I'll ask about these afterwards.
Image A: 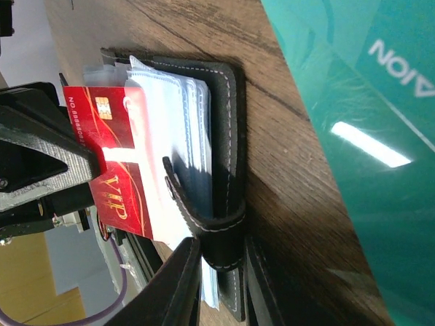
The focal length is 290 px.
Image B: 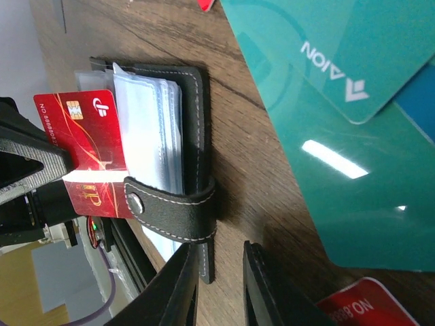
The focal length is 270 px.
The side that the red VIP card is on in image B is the left.
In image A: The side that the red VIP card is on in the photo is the left.
